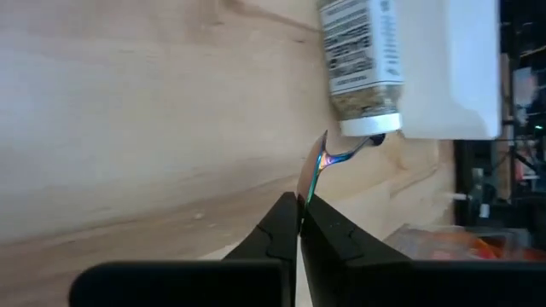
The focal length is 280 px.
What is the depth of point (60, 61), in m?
0.093
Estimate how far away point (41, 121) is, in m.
0.089
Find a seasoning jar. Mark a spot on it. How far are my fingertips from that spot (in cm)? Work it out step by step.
Where the fingertips would meet: at (300, 204), depth ≈ 11.0 cm
Seasoning jar: at (359, 20), depth ≈ 18.2 cm
Forward = object depth - fingertip depth = 18.2 - 11.0 = 7.2 cm
Right of the fingertips ≈ 4.6 cm
Down from the fingertips ≈ -10.9 cm
Straight-line distance = √(forward² + right² + down²) = √(7.2² + 4.6² + (-10.9)²) = 13.8 cm
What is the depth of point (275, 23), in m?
0.170
